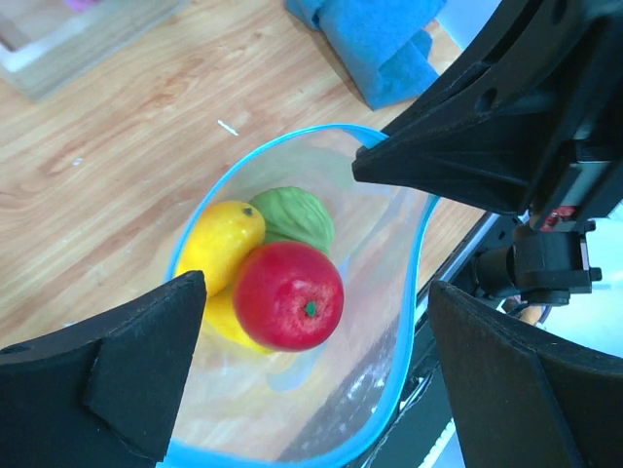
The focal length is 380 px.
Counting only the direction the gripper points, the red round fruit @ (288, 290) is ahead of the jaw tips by 4.8 cm.
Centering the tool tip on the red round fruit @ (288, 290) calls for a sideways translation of 1.9 cm to the left.
